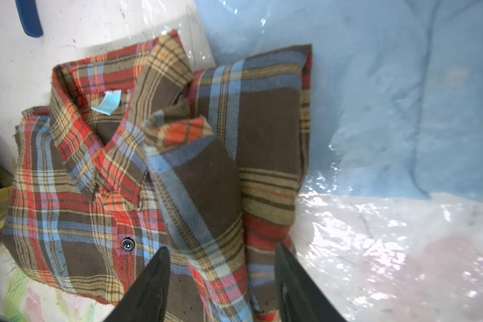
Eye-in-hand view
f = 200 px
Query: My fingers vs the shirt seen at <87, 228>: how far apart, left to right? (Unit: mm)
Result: From here, 136 mm left.
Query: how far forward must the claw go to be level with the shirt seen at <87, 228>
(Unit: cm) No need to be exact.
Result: 9 cm more.
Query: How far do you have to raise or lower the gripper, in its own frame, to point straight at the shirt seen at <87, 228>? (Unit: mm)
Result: Move 76 mm down.
